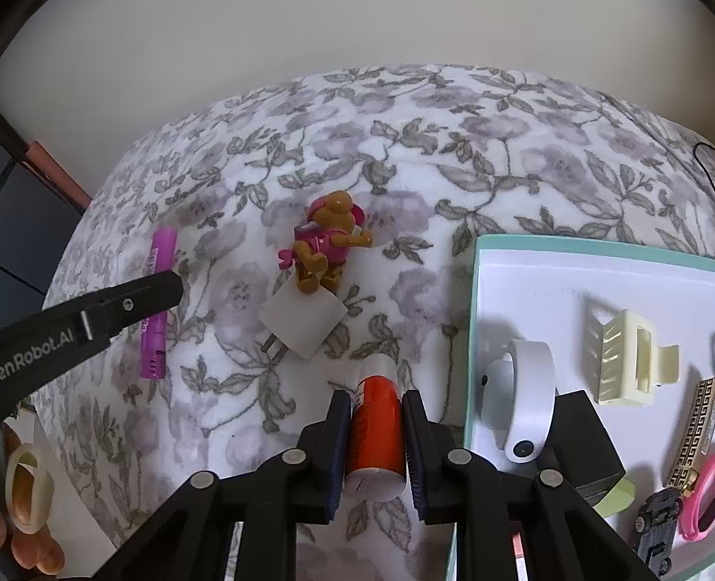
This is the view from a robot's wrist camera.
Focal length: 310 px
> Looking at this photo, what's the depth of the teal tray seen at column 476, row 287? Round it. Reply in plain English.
Along the camera's viewing axis, the teal tray seen at column 476, row 287 is 6 inches out.
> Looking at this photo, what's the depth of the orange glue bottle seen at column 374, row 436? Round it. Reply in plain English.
Along the camera's viewing axis, the orange glue bottle seen at column 374, row 436 is 4 inches out.
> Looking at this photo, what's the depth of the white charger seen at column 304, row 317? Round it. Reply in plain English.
Along the camera's viewing axis, the white charger seen at column 304, row 317 is 7 inches out.
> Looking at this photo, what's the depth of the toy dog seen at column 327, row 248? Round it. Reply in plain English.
Along the camera's viewing axis, the toy dog seen at column 327, row 248 is 7 inches out.
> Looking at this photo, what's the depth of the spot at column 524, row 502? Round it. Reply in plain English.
Along the camera's viewing axis, the spot at column 524, row 502 is 2 inches out.
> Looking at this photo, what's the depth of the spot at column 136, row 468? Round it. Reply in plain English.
Along the camera's viewing axis, the spot at column 136, row 468 is 8 inches out.
